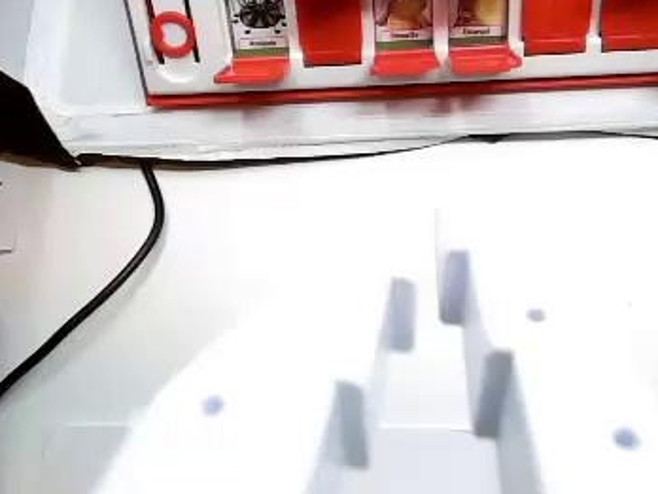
Operator: Along the viewing direction, how far away is the red guessing-game board at column 513, row 74?
a. 164 millimeters
b. 276 millimeters
Robot: b
Operator: Report the depth value at point column 104, row 383.
a. 112 millimeters
b. 477 millimeters
c. 182 millimeters
d. 295 millimeters
Robot: d
Operator: distance from camera to point column 600, row 279?
a. 75 millimeters
b. 116 millimeters
c. 179 millimeters
d. 278 millimeters
Robot: d
Operator: If I drew a straight line from the red guessing-game board at column 513, row 74 to point column 596, row 199, how long would it be?
a. 42 millimeters
b. 106 millimeters
c. 26 millimeters
d. 67 millimeters
Robot: d
Operator: closer one? point column 72, row 139 / point column 621, row 65
a. point column 72, row 139
b. point column 621, row 65
Robot: b
Operator: What's the camera depth reading for point column 120, row 182?
a. 166 millimeters
b. 315 millimeters
Robot: b
Operator: Tell me the distance between the camera and point column 477, row 137.
a. 199 millimeters
b. 133 millimeters
c. 297 millimeters
d. 89 millimeters
Robot: c
Operator: For this image, determine the depth of point column 596, row 199.
a. 285 millimeters
b. 169 millimeters
Robot: a
